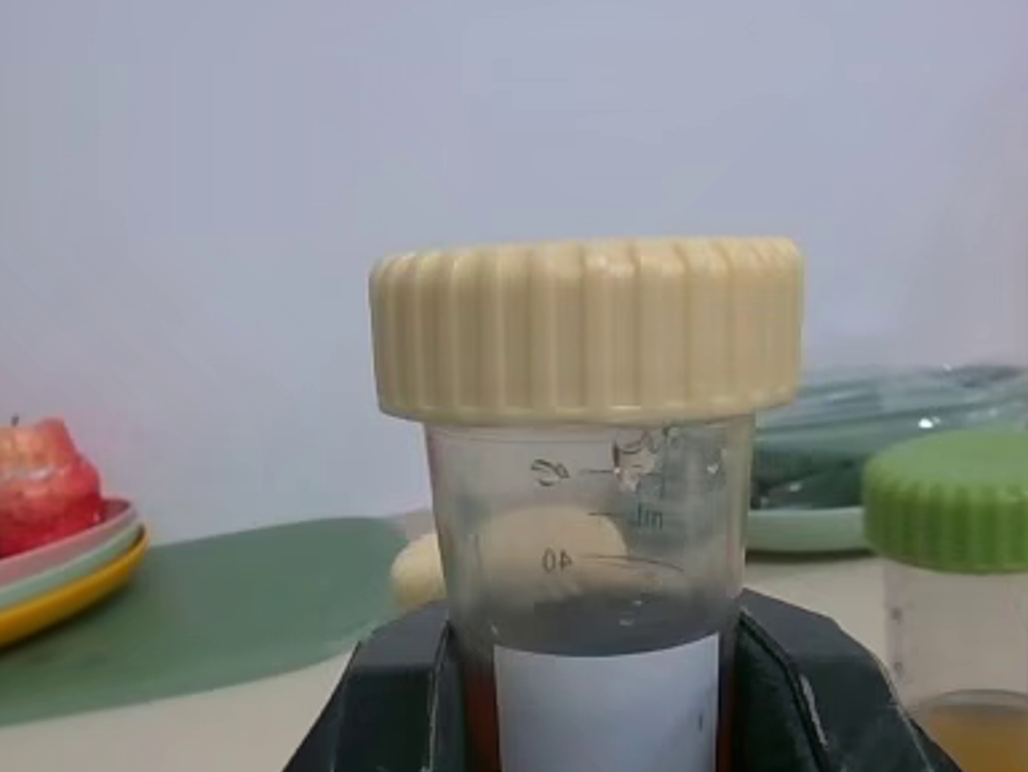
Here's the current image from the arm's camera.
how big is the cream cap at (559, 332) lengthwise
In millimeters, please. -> Probably 31 millimeters.
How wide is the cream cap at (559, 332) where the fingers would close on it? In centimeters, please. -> The cream cap at (559, 332): about 1.2 centimeters.
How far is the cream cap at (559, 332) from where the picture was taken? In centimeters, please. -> It's 7.0 centimeters away.
